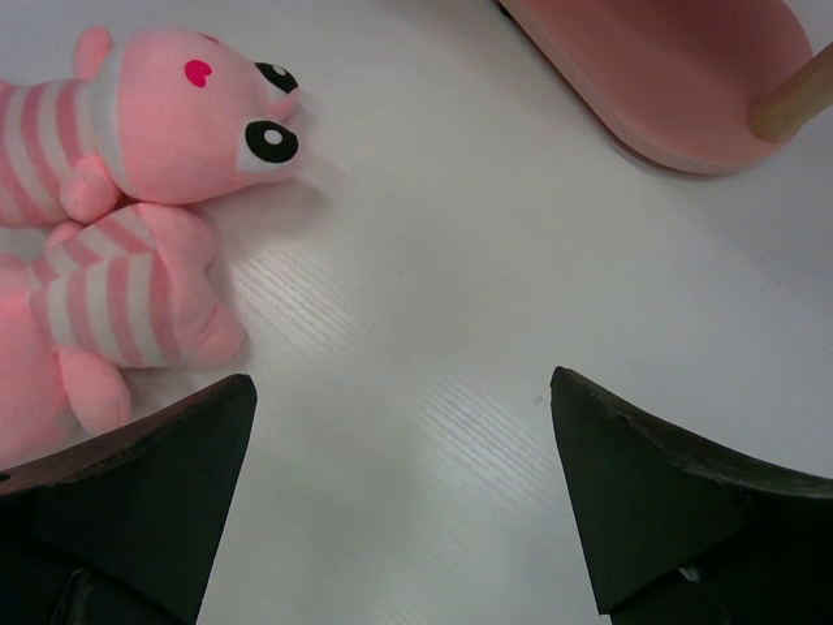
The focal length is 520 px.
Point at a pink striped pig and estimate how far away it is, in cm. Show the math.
Position in the image: (165, 117)
Edge pixels: (149, 30), (149, 201)
Size in pixels = 201 - 30 = 171 px
Real size ≈ 8.9 cm
Depth = focal length * real size / size in pixels = 520 * 8.9 / 171 = 27.1 cm
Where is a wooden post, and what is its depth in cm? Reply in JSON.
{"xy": [778, 116], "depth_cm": 33.6}
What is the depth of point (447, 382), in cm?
32.6
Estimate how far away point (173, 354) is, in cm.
27.1
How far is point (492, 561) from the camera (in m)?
0.305
